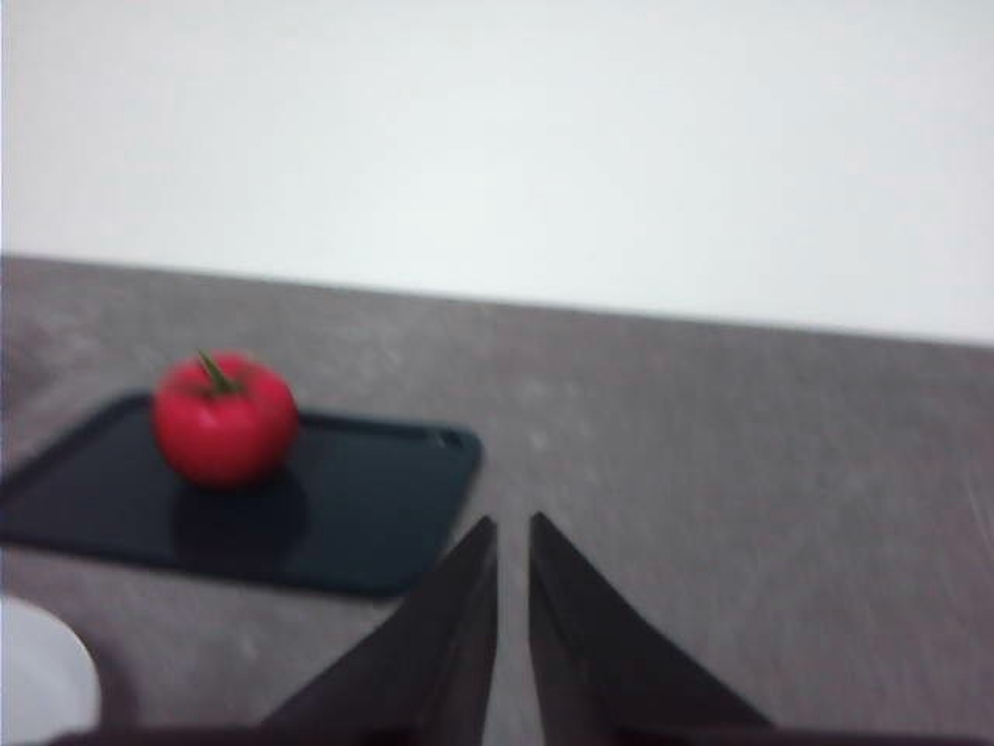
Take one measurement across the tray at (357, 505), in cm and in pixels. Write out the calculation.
Real size ~ 26.9 cm
Edges: (14, 469), (457, 518)
Size in pixels = sqrt((457 - 14)**2 + (518 - 469)**2) = 446 px
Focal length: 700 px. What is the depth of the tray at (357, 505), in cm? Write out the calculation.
Depth = focal length * real size / size in pixels = 700 * 26.9 / 446 = 42.2 cm
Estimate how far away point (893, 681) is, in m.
0.32
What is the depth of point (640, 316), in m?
0.73
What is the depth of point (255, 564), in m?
0.36
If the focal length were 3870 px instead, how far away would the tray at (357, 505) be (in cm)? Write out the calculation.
Depth = focal length * real size / size in pixels = 3870 * 26.9 / 446 = 233.4 cm
